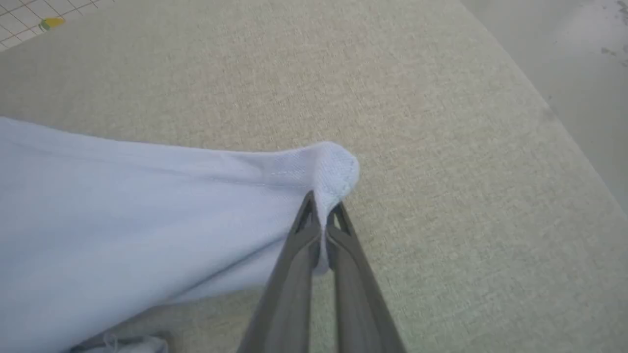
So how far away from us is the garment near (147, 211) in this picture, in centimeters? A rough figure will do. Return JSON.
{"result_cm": 16}
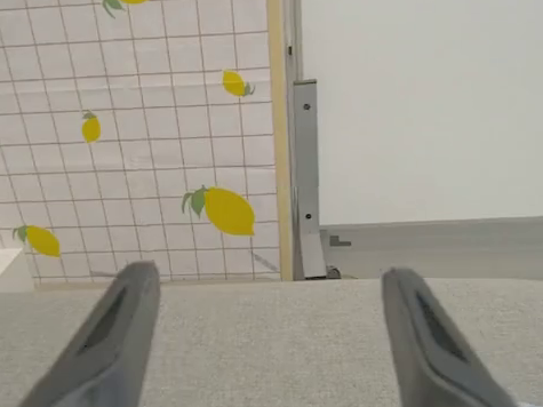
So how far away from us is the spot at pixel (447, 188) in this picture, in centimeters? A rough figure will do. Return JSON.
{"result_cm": 113}
